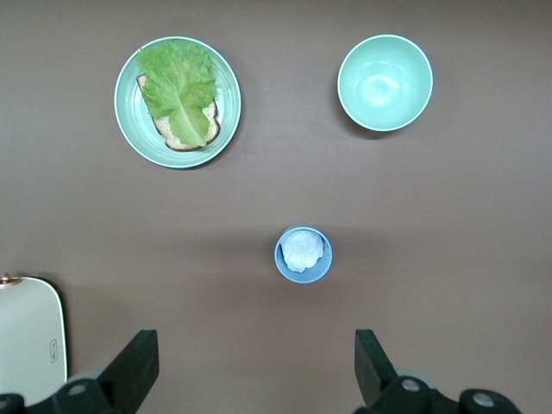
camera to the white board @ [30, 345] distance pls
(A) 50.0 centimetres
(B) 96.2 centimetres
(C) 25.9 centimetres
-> A
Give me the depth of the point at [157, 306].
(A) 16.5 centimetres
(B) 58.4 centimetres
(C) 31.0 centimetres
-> B
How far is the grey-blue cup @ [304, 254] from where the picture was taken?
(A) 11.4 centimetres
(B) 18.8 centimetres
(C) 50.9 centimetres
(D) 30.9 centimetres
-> C
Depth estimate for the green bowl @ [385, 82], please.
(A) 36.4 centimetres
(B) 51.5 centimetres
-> B
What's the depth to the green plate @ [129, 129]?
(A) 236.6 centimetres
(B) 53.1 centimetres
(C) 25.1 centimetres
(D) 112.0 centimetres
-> B
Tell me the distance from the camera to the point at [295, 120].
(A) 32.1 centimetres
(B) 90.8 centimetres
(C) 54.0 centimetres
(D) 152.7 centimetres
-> C
